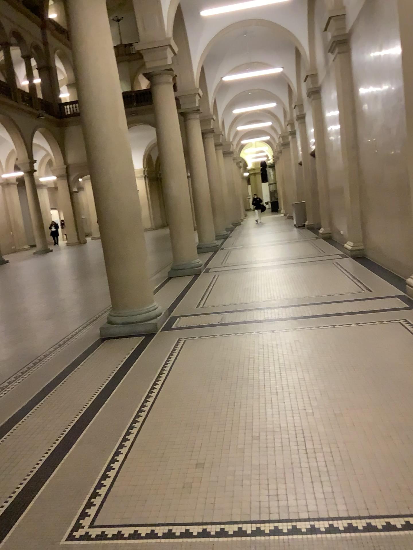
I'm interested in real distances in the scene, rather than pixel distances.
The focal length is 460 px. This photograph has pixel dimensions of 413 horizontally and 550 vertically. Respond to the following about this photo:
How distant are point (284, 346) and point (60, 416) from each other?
2089mm

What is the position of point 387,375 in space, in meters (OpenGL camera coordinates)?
(1.35, -0.80, -3.41)

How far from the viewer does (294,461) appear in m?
2.47

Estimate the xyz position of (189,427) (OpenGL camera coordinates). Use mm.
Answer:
(-106, -1039, -2996)

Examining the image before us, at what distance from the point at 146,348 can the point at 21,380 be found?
4.00 ft

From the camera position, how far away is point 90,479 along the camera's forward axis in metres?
2.55

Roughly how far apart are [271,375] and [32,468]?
1.86 meters

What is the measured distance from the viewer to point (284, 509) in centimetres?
212

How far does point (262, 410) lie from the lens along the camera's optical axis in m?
3.12

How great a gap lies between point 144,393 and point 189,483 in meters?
1.31

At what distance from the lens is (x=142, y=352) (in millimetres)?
4629

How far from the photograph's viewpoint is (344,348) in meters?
4.10

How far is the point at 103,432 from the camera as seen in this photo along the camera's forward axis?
3.07 m

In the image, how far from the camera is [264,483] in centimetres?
232

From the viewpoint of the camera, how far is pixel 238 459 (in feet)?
8.39

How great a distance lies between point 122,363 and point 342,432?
2.31m

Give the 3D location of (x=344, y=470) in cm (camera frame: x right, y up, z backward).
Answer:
(71, -103, -234)
